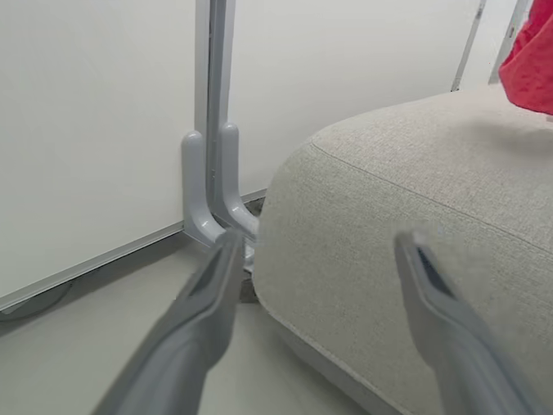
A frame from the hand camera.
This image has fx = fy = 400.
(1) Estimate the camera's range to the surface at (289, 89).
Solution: 798 mm
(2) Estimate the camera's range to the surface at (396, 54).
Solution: 1019 mm
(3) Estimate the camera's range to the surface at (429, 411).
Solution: 368 mm
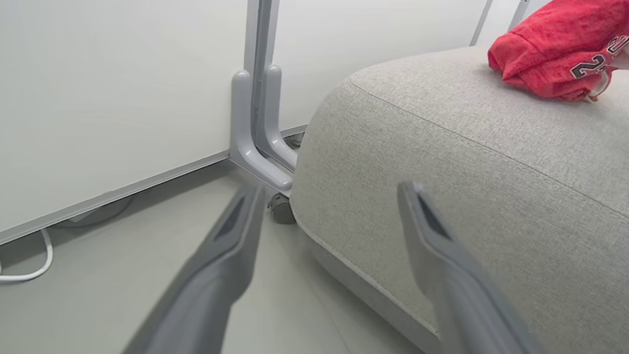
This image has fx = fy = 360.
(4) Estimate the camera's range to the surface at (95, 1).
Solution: 431 mm
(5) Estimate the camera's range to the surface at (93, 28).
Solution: 444 mm
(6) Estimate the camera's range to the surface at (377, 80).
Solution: 425 mm
